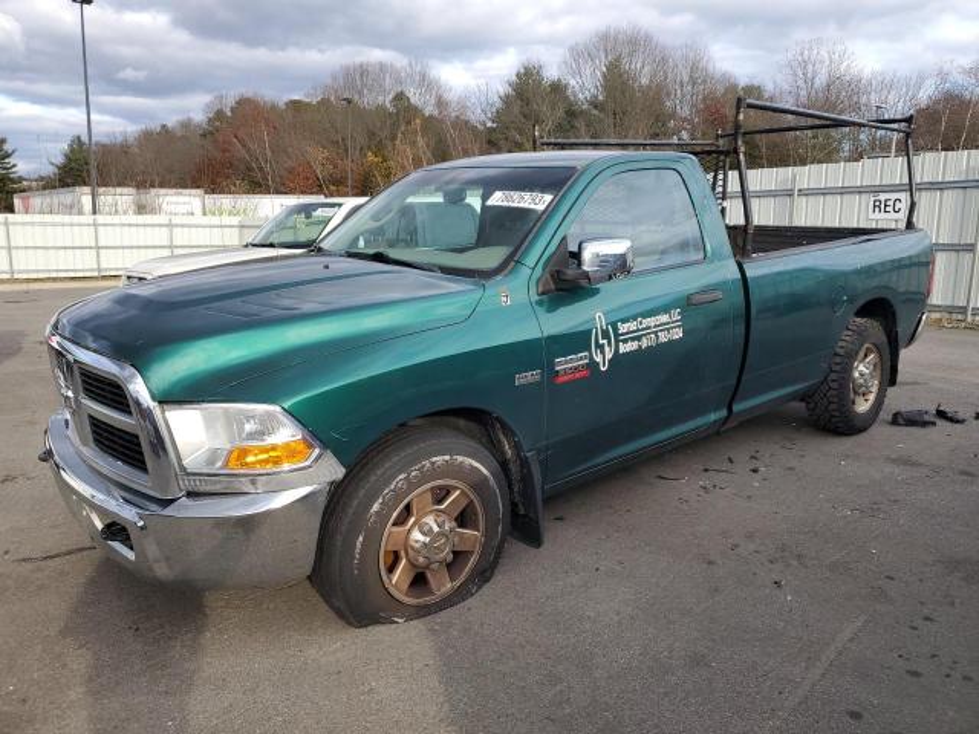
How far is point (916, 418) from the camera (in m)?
5.980
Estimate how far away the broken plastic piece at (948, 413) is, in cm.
612.5
